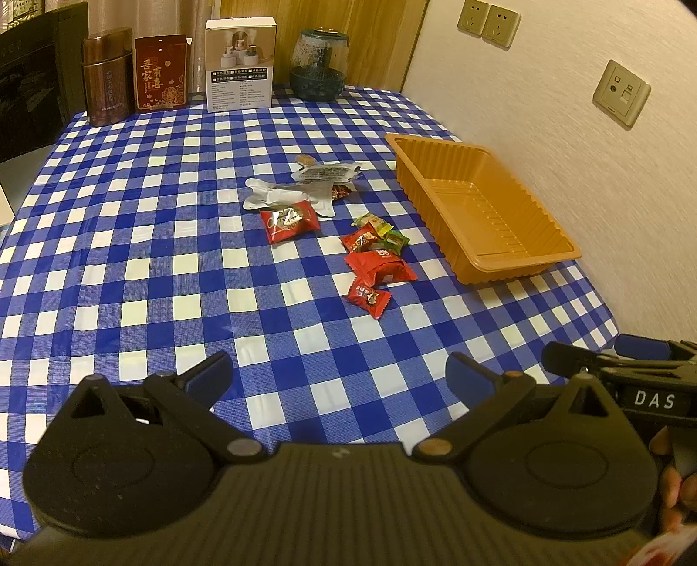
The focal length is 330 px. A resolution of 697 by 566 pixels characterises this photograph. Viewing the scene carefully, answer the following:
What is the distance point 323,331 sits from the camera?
0.302 m

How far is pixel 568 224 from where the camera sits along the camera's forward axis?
46.4cm

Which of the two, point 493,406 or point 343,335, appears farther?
point 343,335

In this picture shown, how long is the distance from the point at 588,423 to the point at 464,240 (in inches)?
11.31

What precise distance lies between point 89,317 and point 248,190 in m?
0.263

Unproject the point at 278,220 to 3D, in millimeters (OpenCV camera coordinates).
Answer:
(-68, -61, 360)

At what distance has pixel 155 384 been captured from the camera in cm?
8.0

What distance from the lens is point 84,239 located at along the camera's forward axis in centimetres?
30.9

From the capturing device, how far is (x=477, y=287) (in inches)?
14.72

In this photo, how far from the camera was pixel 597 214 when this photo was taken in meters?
0.405

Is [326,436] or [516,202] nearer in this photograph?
[326,436]

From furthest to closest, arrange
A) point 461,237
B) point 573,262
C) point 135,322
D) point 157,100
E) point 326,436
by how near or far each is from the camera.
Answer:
point 157,100
point 573,262
point 461,237
point 135,322
point 326,436

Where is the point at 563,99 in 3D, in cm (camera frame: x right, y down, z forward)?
(39.3, -30.8, 40.3)

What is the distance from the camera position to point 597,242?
414 mm

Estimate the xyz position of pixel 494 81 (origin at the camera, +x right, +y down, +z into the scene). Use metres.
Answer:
(0.325, -0.405, 0.533)

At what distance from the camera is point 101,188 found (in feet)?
1.215

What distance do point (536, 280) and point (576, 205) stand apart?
183 millimetres

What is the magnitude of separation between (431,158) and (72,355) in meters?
0.553

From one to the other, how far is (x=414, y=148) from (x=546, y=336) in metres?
0.336

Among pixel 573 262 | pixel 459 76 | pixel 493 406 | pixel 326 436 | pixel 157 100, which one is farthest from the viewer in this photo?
pixel 459 76

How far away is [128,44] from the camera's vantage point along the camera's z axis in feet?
1.342

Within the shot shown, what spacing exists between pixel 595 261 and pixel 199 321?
0.585 meters
